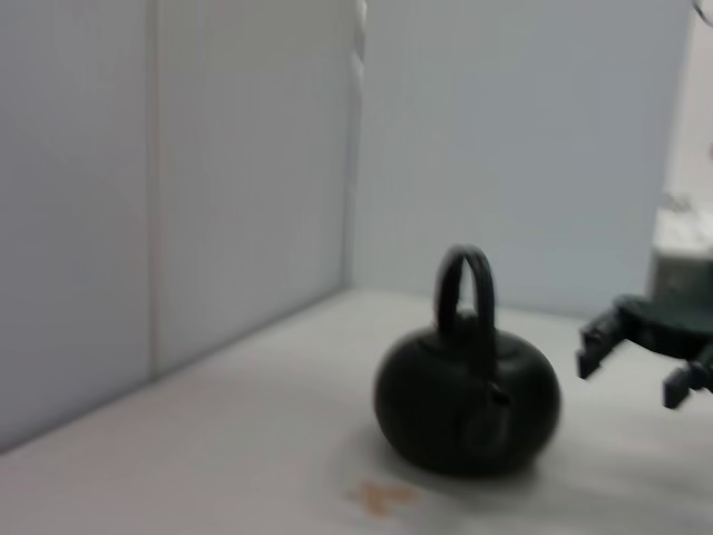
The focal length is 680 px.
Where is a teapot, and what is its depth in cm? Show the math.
Pixel: (468, 407)
Edges: (408, 335), (556, 423)
Span in the image = sqrt((556 - 408)^2 + (423 - 335)^2) = 172 px
Actual span ≈ 11.4 cm
Depth = focal length * actual span / span in the image = 680 * 11.4 / 172 = 45.1 cm
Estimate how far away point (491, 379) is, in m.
0.427
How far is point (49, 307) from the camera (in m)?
0.510
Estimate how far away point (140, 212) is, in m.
0.580
